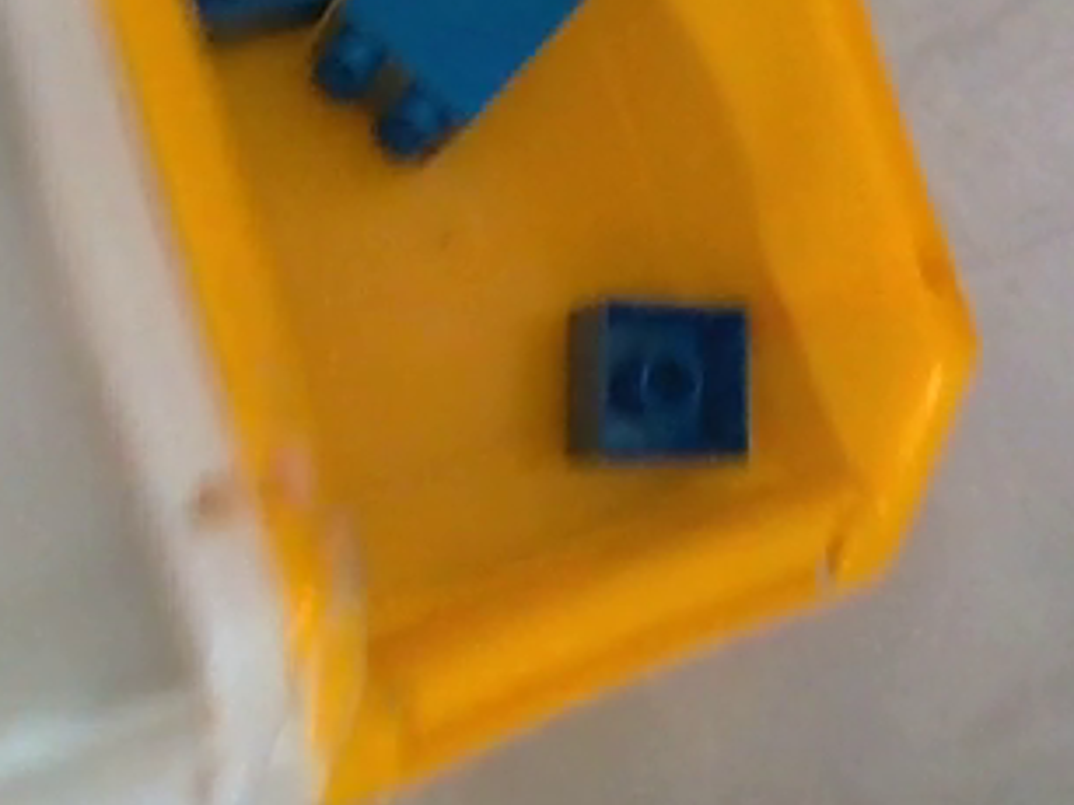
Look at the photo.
In image coordinates where y increases downward, which object has the bigger y value: the blue brick at 659,369 or the blue lego at 442,26?
the blue brick
Scanning the image right to left, which of the blue brick at 659,369 or the blue lego at 442,26 would the arm reach last?
the blue lego
When the blue lego at 442,26 is pulled away from the blue brick at 659,369, which side of the blue lego at 442,26 goes first, left or right?
left
